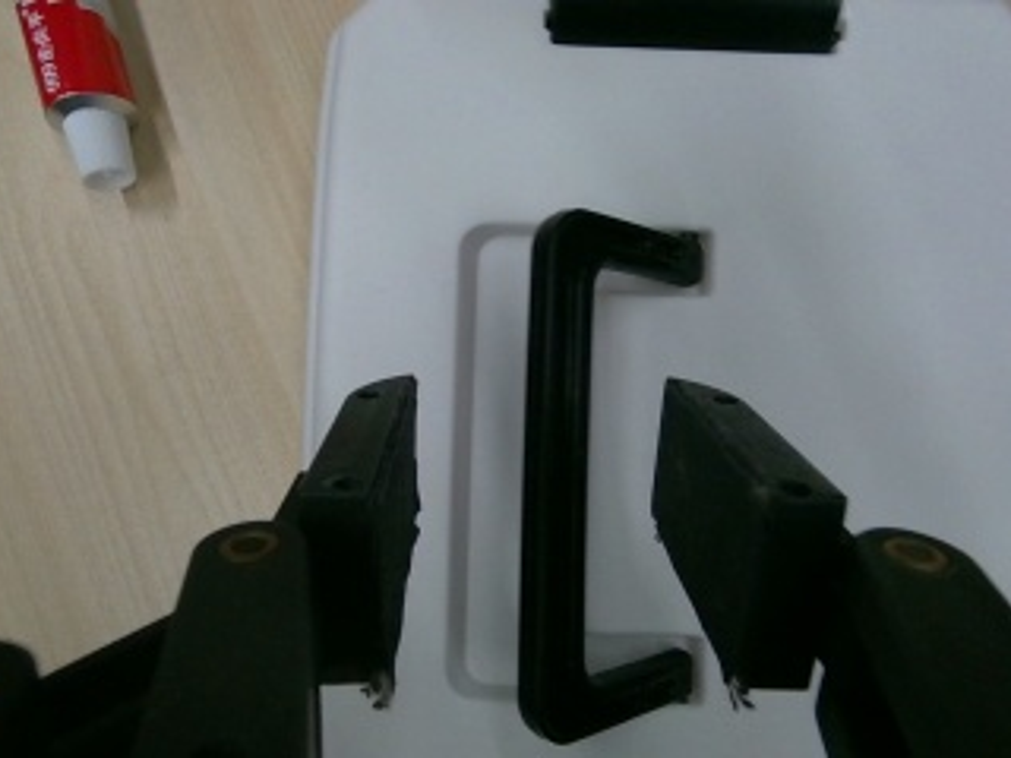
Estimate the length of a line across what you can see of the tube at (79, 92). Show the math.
True size ≈ 2.1 cm
Edge pixels: (43, 102), (129, 79)
Size in the image = √((129 − 43)² + (102 − 79)²) = 89 px
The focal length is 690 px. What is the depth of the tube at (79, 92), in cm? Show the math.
Distance from the camera = focal length × true size ÷ size in the image = 690 × 2.1 ÷ 89 = 16.3 cm
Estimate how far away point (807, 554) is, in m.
0.069
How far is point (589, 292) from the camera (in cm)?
14.3
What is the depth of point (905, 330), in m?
0.161
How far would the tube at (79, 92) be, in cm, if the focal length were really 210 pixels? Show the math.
Distance from the camera = focal length × true size ÷ size in the image = 210 × 2.1 ÷ 89 = 5.0 cm
